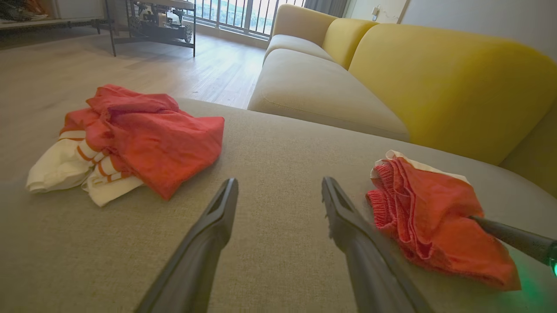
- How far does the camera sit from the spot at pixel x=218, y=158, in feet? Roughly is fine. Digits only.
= 1
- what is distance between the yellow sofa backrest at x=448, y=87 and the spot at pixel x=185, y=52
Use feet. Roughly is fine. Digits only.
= 8
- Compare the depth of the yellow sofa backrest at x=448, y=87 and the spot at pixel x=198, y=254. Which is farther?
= yellow sofa backrest at x=448, y=87
